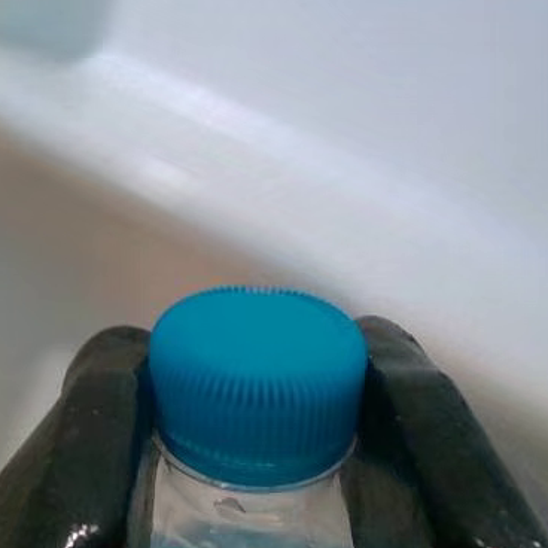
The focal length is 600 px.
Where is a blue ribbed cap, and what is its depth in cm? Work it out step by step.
Location: (259, 368)
Edges: (154, 387), (361, 387)
Size in the image = 361 - 154 = 207 px
Actual size: about 2.6 cm
Depth = focal length * actual size / size in the image = 600 * 2.6 / 207 = 7.5 cm
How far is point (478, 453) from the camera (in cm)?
6.4
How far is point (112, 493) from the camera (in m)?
0.061
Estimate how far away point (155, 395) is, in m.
0.078
